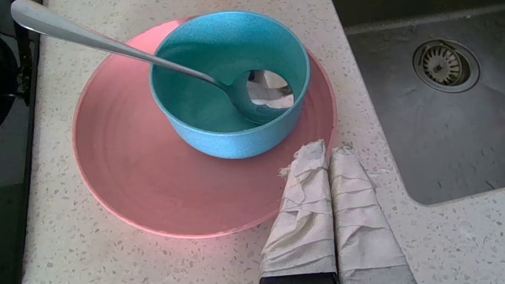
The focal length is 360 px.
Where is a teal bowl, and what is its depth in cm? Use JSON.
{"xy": [229, 42], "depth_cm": 29.7}
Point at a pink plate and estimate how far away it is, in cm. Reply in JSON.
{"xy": [182, 193], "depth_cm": 26.4}
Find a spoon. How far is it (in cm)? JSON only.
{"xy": [260, 93], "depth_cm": 27.3}
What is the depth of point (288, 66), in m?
0.28
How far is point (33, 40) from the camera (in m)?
0.33
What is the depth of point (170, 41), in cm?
27.0
